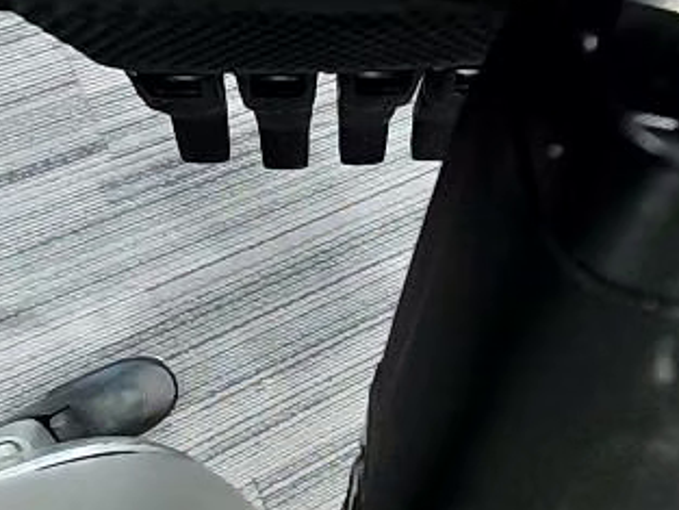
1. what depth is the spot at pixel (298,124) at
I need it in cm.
18.0
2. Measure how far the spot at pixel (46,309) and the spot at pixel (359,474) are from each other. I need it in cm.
54.6
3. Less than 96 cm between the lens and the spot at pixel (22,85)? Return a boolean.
True
